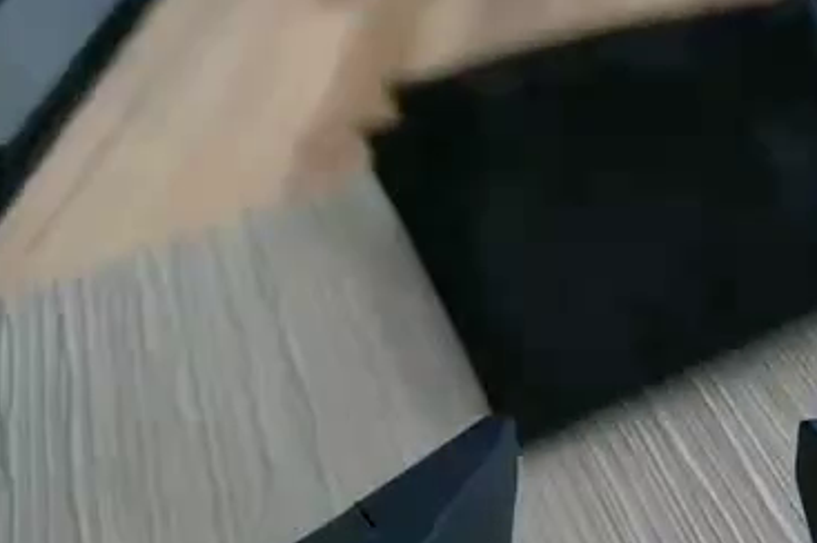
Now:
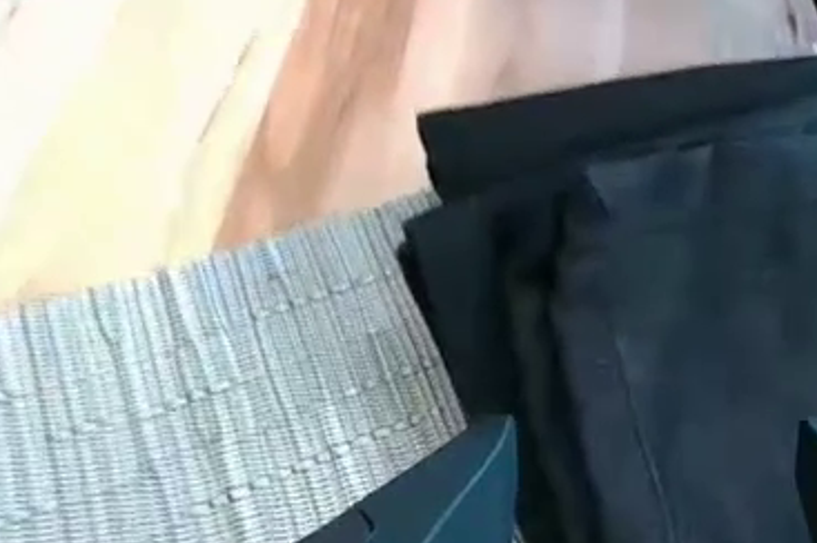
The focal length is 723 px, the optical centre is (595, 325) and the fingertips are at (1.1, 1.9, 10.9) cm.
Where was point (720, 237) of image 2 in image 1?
[585, 119]
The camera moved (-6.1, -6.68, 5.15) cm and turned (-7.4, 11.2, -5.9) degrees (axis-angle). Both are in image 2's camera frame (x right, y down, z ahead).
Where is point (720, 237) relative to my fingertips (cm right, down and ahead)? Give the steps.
Same point in image 1: (585, 119)
Lens distortion: small
Without the rotation = (585, 119) rotated by (7.4, -11.2, 5.9) degrees = (466, 1)
Shift in x = 466 - 720 = -254 px
Pixels from centre = 466 - 595 = -129 px
Depth = (focal length * move right - pixels from centre * move ahead) / shift = (723 * (-6.1) - (-129) * 5.15) / (-254) = (-4410.3 - (-664.35)) / (-254) = -3745.95 / (-254) = 14.7 cm
Right of the camera = (x - centre x) * depth / focal length = (720 - 595) * 14.7 / 723 = 2.5 cm
Down from the camera = (y - centre y) * depth / focal length = (237 - 325) * 14.7 / 723 = -1.8 cm
From the fingertips = (right, down, depth) - fingertips = (2.5, -1.8, 14.7) - (1.1, 1.9, 10.9) = (1.4, -3.7, 3.8) cm
If I closed now, would that point be between the fingertips? no
